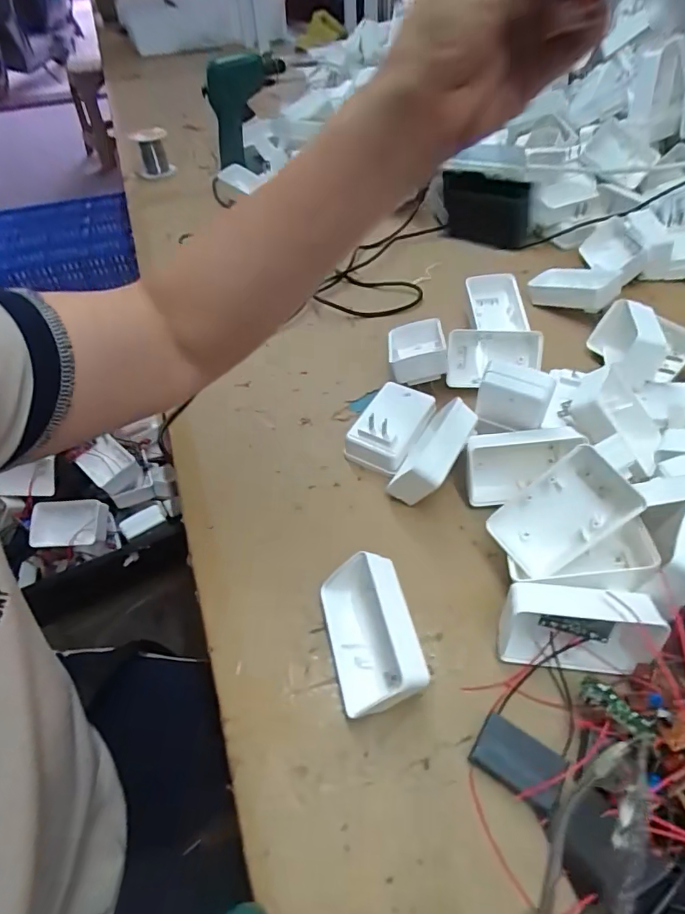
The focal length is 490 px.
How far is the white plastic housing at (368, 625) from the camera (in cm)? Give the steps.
Endpoints: (347, 559), (391, 706)
Actual span ≈ 10.1 cm
Apparent span = √((391 - 347)² + (706 - 559)²) = 153 px
Depth = focal length × actual span / apparent span = 490 × 10.1 / 153 = 32.3 cm
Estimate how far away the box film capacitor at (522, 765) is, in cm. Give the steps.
Endpoints: (476, 737), (558, 793)
Actual span ≈ 5.7 cm
Apparent span = √((558 - 476)² + (793 - 737)²) = 99 px
Depth = focal length × actual span / apparent span = 490 × 5.7 / 99 = 28.2 cm
